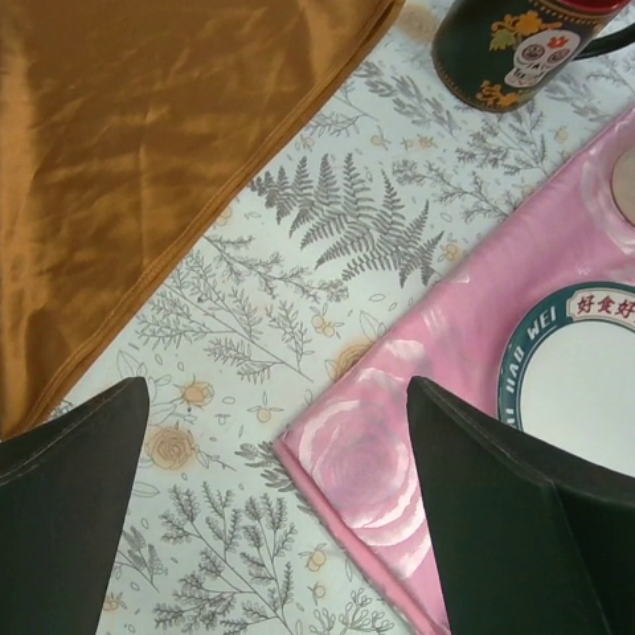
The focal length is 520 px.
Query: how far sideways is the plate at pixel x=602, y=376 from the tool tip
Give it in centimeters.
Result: 24.5 right
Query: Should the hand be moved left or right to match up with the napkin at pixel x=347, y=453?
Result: right
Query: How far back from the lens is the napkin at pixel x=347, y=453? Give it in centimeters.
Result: 33.9
